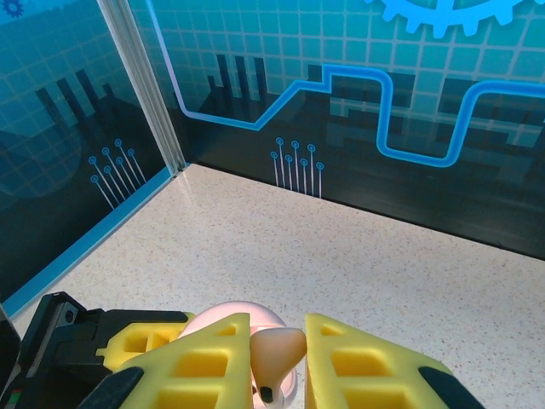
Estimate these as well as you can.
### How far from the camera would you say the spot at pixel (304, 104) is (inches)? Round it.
That's 24 in.

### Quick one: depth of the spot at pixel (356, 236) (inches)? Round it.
It's 26 in away.

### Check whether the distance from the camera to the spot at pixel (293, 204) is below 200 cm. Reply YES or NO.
YES.

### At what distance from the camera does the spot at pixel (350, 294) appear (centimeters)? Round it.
56 cm.

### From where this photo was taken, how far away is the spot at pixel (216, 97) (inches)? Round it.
Depth: 28 in.

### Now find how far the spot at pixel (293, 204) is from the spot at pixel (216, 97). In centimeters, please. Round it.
Looks like 29 cm.

